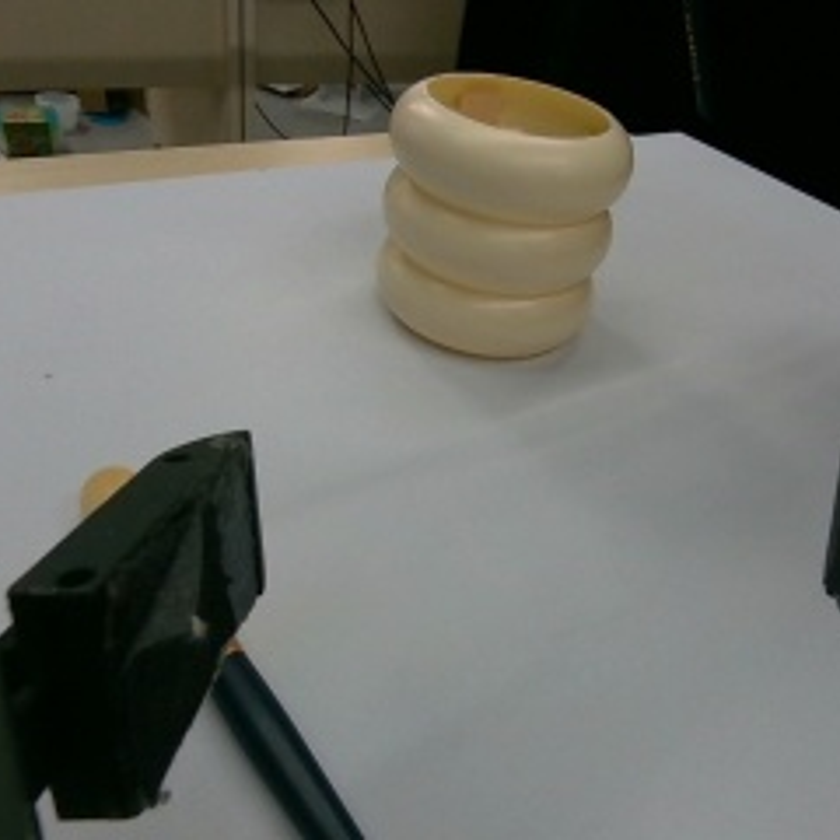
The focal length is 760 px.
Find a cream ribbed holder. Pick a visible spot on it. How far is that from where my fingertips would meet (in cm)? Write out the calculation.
Where the fingertips would meet: pixel (551, 471), depth ~ 11.4 cm
Cream ribbed holder: pixel (509, 180), depth ~ 28.4 cm
Forward = object depth - fingertip depth = 28.4 - 11.4 = 17.0 cm
Right of the fingertips ~ -0.1 cm
Down from the fingertips ~ -9.7 cm
Total distance = sqrt(forward**2 + right**2 + down**2) = sqrt(17.0**2 + (-0.1)**2 + (-9.7)**2) = 19.6 cm
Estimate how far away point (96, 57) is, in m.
1.463
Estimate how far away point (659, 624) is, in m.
0.244
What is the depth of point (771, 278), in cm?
46.6
